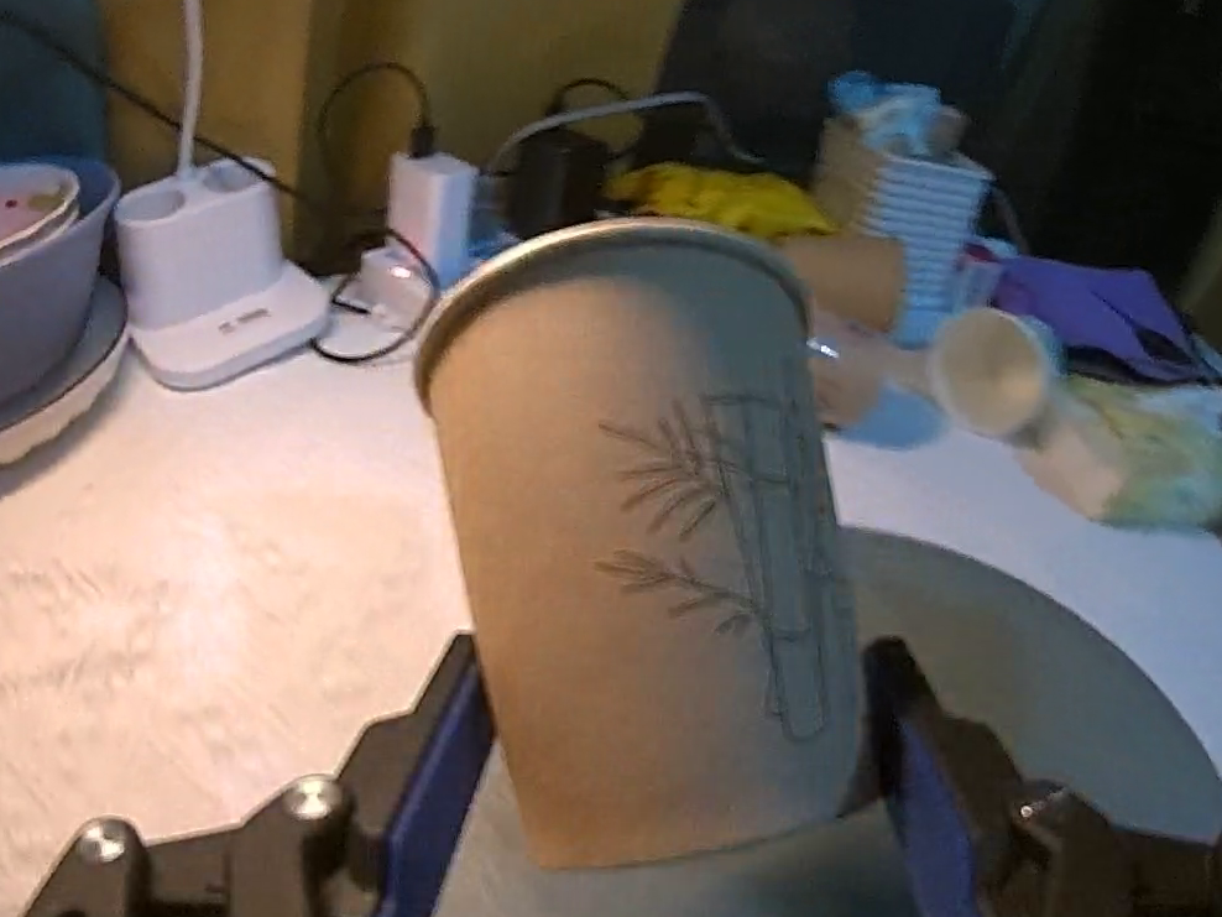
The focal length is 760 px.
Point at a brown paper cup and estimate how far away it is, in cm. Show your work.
Position in the image: (619, 399)
Edges: (464, 571), (833, 505)
Span in pixels = sqrt((833 - 464)**2 + (571 - 505)**2) = 375 px
True span ~ 5.2 cm
Distance = focal length * true span / span in pixels = 760 * 5.2 / 375 = 10.5 cm
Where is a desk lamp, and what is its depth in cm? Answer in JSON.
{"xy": [214, 287], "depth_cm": 32.3}
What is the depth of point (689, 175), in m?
0.47
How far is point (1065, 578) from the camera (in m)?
0.33
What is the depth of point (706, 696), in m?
0.09
